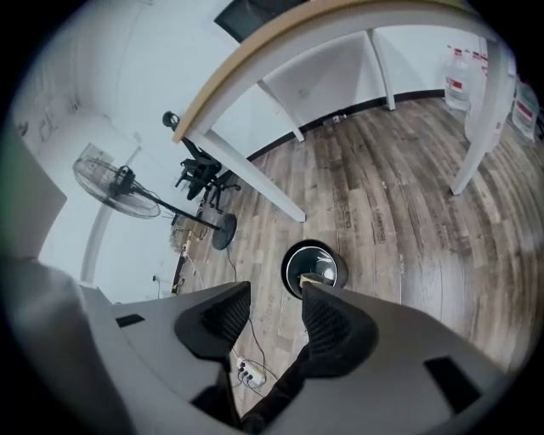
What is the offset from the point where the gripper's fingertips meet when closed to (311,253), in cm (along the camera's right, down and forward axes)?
(18.3, 9.3, 47.1)

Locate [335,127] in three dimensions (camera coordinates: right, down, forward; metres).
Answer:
(0.633, -0.968, 1.085)

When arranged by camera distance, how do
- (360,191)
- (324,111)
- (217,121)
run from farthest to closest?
1. (217,121)
2. (324,111)
3. (360,191)

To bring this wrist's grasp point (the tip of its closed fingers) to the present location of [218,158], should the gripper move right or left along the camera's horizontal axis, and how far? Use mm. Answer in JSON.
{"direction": "left", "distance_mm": 187}

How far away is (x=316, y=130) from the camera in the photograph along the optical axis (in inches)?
48.89

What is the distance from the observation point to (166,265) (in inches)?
75.44

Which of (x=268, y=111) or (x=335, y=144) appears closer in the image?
(x=335, y=144)

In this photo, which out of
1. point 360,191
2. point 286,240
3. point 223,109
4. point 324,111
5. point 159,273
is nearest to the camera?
point 223,109

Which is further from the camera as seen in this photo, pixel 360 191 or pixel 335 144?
pixel 335 144

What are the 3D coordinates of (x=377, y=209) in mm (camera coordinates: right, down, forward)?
(593, -70, 623)

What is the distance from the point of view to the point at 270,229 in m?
1.058

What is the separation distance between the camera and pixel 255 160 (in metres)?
1.825

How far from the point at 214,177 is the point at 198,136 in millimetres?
1587

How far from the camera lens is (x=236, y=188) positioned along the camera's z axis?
1.709m

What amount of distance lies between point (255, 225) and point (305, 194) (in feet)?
1.736

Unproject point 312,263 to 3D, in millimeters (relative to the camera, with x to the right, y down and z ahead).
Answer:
(214, 230, 680)

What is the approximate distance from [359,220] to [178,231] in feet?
7.900

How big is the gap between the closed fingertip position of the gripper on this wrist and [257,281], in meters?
0.922

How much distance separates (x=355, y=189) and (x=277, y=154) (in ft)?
3.604

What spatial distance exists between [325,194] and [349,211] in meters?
0.221

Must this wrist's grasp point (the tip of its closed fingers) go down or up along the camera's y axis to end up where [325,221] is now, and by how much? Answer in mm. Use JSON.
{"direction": "up", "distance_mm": 56}

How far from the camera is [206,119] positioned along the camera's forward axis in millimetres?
275

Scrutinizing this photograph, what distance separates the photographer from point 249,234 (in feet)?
3.964

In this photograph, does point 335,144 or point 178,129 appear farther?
point 335,144

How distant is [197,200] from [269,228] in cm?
218.5

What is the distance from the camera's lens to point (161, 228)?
1.932m

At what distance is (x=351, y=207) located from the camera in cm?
72.4
